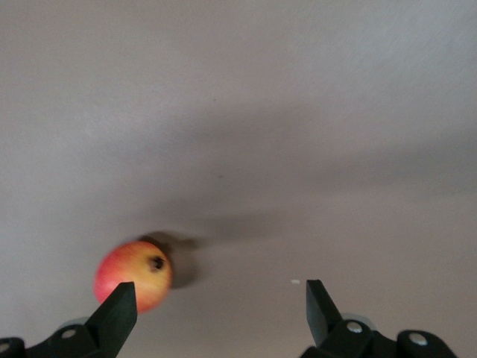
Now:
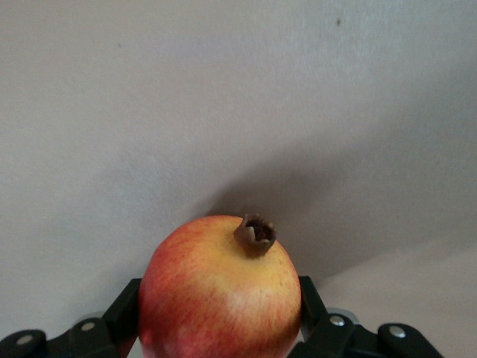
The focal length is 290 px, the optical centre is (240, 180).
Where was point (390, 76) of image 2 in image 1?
[234, 206]
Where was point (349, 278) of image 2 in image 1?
[194, 281]
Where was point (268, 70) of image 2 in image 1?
[184, 181]
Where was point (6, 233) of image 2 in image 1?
[34, 196]
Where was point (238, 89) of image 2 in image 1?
[168, 183]
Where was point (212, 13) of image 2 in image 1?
[167, 148]
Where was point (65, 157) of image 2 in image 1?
[78, 176]
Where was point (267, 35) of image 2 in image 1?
[187, 167]
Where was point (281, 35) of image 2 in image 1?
[193, 170]
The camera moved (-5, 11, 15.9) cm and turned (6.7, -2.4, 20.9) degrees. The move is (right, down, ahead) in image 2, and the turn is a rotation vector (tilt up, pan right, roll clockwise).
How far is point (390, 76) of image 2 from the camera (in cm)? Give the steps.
In image 1: (234, 206)
Lens distortion: small
With the camera's turn undone = (234, 206) rotated by (-6.7, 2.4, -20.9) degrees = (262, 238)
Disparity in y = 238 - 76 = 162 px
Pixels from centre = 238 - 180 = 58 px
Depth = (focal length * move down - pixels from centre * move ahead) / disparity = (290 * 11 - 58 * 15.9) / 162 = (3190 - 922.2) / 162 = 2267.8 / 162 = 14.0 cm
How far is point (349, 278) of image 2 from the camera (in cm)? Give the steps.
In image 1: (194, 281)
Lens distortion: small
With the camera's turn undone = (194, 281) rotated by (-6.7, 2.4, -20.9) degrees = (251, 328)
Disparity in x = 251 - 349 = -98 px
Pixels from centre = 251 - 240 = 11 px
Depth = (focal length * move right - pixels from centre * move ahead) / disparity = (290 * (-5) - 11 * 15.9) / (-98) = (-1450 - 174.9) / (-98) = -1624.9 / (-98) = 16.6 cm
